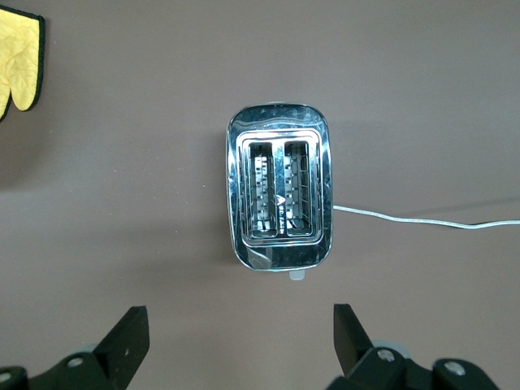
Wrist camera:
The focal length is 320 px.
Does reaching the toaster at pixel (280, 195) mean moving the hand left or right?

right

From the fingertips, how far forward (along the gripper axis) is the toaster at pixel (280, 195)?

11.9 in

